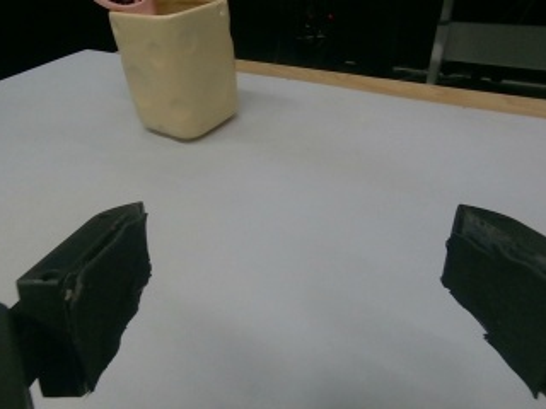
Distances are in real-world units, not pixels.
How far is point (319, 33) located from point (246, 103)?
5.268ft

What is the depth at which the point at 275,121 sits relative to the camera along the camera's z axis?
373 millimetres

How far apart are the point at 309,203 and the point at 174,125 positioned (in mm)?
153

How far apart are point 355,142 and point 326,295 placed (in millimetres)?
172

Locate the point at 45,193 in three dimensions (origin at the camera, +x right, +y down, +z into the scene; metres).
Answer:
(-0.187, -0.009, 0.296)

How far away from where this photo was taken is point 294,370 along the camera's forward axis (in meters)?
0.173

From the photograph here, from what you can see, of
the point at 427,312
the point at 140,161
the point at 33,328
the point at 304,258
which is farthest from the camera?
the point at 140,161

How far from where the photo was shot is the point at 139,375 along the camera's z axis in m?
0.174

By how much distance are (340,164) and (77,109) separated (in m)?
0.320

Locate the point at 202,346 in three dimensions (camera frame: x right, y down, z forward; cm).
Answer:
(-3.6, 7.2, 18.5)

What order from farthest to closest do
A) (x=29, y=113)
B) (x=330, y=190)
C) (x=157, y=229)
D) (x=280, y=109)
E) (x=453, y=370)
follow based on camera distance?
(x=29, y=113)
(x=280, y=109)
(x=330, y=190)
(x=157, y=229)
(x=453, y=370)

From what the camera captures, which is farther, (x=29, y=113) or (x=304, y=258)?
(x=29, y=113)

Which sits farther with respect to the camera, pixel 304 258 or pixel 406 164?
pixel 406 164

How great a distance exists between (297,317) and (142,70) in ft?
0.818

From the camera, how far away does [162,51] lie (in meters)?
0.293

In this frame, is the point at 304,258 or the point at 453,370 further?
the point at 304,258

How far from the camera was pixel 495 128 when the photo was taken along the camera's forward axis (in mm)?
339

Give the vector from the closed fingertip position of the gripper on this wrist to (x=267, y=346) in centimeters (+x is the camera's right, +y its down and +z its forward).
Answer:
(-0.8, 6.4, 7.1)

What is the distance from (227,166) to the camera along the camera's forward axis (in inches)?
12.33

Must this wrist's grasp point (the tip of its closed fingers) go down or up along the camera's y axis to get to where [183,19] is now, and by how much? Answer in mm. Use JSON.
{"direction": "up", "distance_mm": 151}

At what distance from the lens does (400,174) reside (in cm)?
29.1

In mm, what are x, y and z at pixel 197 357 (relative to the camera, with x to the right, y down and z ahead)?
(-37, 75, 181)

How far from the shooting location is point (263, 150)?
330mm

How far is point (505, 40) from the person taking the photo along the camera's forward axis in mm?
1425

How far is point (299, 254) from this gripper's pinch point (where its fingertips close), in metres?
0.121

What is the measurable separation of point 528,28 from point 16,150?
1.667 meters

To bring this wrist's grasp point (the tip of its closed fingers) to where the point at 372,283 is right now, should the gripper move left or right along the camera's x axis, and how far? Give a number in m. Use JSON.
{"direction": "right", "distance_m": 0.051}
